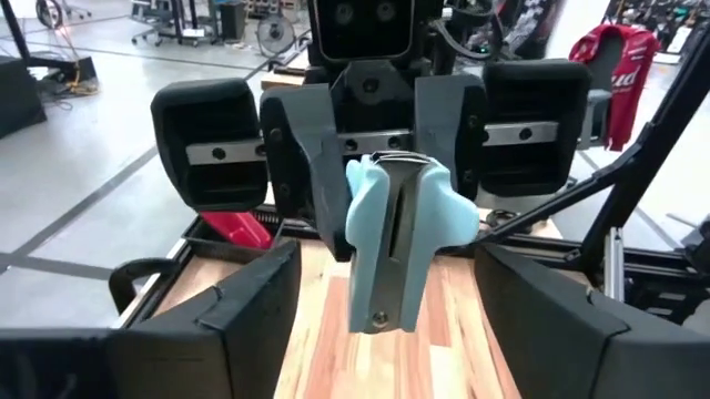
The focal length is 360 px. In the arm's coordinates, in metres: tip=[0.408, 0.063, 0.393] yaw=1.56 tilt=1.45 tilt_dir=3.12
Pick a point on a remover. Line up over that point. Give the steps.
Remover: pixel (394, 222)
Spot straight below the gripper: (390, 265)
Offset right in the picture ≈ -0.002 m
Offset up in the picture ≈ -0.008 m, ignoring height (the point only appears above the landing spot because of the viewpoint)
Picture right, in the arm's axes = (cos(yaw), sin(yaw)) = (cos(1.56), sin(1.56)) = (0.011, 1.000)
Picture up, in the arm's axes = (-sin(yaw), cos(yaw)) = (-1.000, 0.011)
Move = offset right * picture right + offset up * picture up = -0.002 * (0.011, 1.000) + (-0.008) * (-1.000, 0.011) = (0.008, -0.002) m
Target = tip + move = (0.408, 0.063) + (0.008, -0.002) = (0.416, 0.061) m
Length of the move = sqrt(0.008^2 + (-0.002)^2) = 0.008 m
Already lined up (within 0.02 m)? 0.008 < 0.02, so yes
